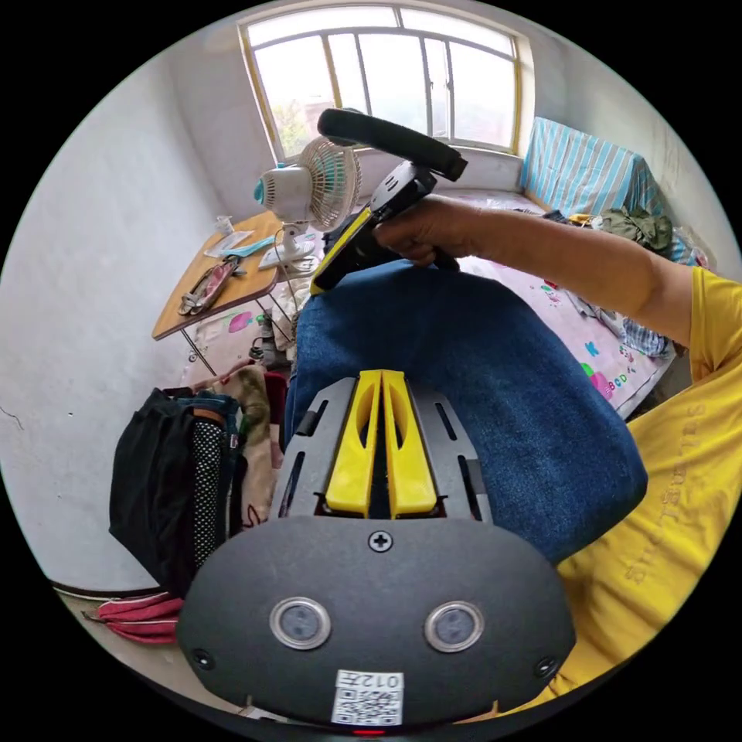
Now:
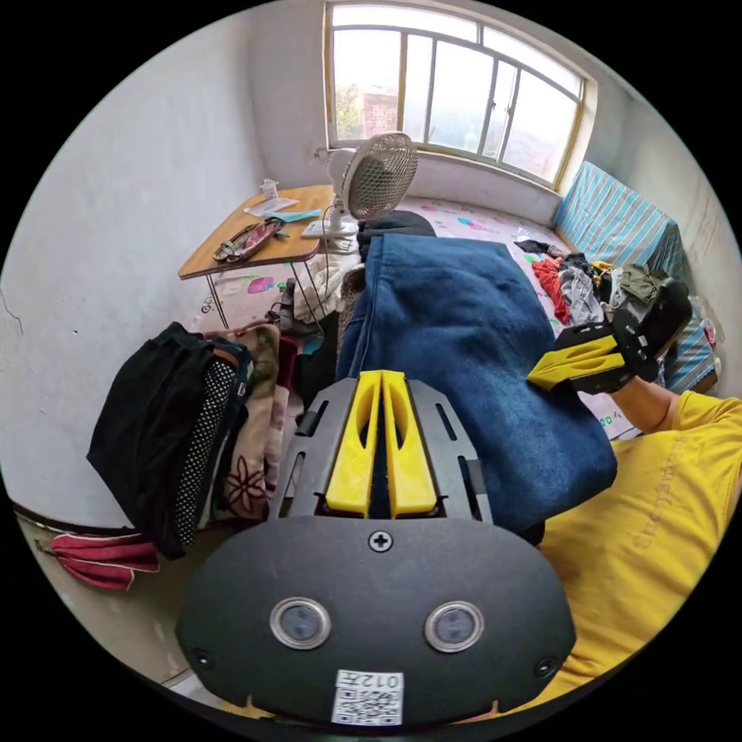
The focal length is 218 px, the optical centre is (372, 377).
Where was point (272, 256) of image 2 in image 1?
[234, 298]
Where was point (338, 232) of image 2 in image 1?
[295, 254]
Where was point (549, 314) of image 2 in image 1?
[538, 282]
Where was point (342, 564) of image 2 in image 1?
on the gripper
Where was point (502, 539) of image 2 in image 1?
on the gripper
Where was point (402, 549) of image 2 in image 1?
on the gripper
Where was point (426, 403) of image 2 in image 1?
moved
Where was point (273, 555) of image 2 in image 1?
on the gripper
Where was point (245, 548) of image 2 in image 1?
on the gripper
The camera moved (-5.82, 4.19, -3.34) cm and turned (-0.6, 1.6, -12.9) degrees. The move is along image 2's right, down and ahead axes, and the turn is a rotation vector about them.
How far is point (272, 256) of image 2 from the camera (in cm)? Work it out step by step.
Match in image 1: (234, 298)
Lens distortion: too large to triangulate
Estimated depth ≈ 56.9 cm
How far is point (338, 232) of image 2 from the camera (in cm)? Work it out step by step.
Match in image 1: (295, 254)
Lens distortion: too large to triangulate
Estimated depth ≈ 64.5 cm
